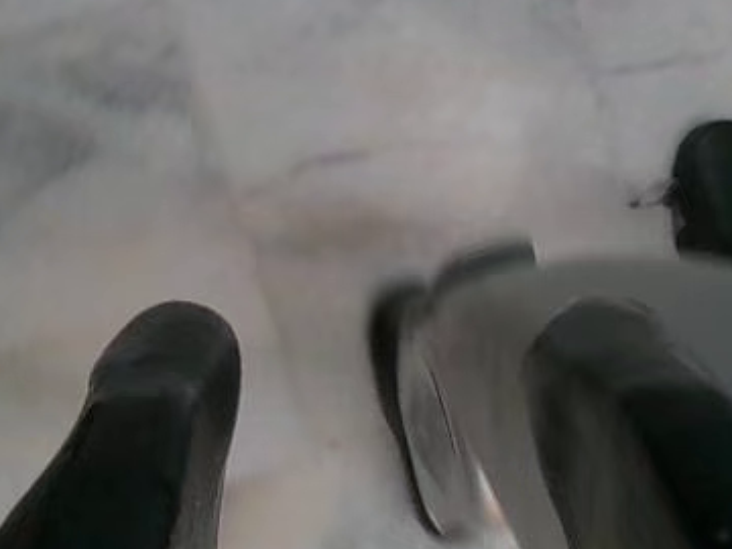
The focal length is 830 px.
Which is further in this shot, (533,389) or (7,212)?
(7,212)

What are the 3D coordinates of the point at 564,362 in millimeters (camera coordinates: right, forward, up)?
(21, 91, -10)

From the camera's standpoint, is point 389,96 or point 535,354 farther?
point 389,96

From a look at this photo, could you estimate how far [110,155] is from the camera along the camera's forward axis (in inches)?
23.53

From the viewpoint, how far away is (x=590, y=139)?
0.625 m

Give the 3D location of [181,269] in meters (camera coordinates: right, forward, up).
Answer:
(-0.136, 0.606, 0.004)

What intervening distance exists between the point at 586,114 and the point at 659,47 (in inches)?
2.78

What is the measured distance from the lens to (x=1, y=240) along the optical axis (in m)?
0.597

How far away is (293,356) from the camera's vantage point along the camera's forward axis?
2.024 feet

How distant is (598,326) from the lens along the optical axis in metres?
0.096

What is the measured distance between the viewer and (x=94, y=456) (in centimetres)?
6.7

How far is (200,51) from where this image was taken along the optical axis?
59.7 centimetres

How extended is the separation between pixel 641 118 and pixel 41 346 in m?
0.476

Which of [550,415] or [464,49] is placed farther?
[464,49]

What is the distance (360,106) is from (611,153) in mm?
189

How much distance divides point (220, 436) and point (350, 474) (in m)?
0.554

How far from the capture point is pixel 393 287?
0.620 m

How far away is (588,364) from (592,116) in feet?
1.870

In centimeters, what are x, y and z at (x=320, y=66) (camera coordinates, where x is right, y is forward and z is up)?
(-3.4, 60.5, 15.1)

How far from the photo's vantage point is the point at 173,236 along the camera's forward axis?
0.606 m
